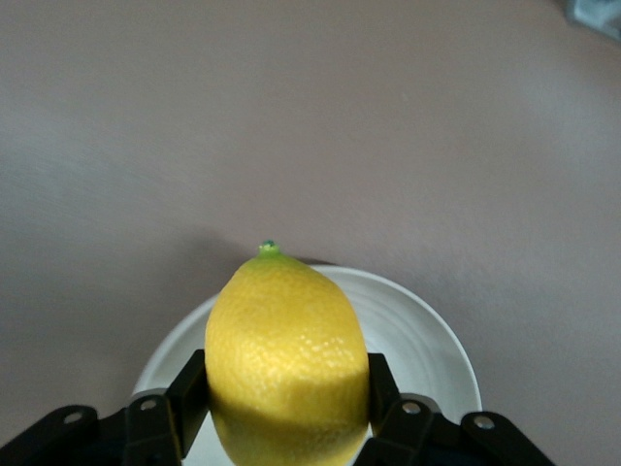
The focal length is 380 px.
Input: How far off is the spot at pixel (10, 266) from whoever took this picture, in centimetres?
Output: 19.8 centimeters
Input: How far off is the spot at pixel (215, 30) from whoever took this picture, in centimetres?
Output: 21.3 centimeters
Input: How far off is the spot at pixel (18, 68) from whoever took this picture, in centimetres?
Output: 19.6 centimeters
